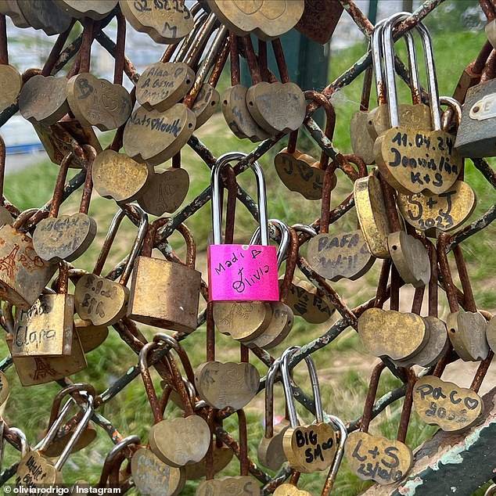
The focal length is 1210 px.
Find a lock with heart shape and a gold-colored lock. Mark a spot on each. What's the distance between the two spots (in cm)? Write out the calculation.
Lock with heart shape: at (415, 140), depth: about 58.8 cm
Gold-colored lock: at (174, 429), depth: about 66.9 cm
Offset across the image: about 19.5 cm
Depth offset = 66.9 - 58.8 = 8.1 cm
Total distance = sqrt(offset across the image^2 + depth offset^2) = sqrt(19.5^2 + 8.1^2) = 21.1 cm
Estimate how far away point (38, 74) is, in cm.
66.6
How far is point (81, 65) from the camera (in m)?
0.639
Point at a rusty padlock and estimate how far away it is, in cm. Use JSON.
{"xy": [165, 286], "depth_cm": 64.5}
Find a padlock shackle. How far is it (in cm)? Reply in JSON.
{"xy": [429, 70], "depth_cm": 63.4}
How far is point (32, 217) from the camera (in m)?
0.694
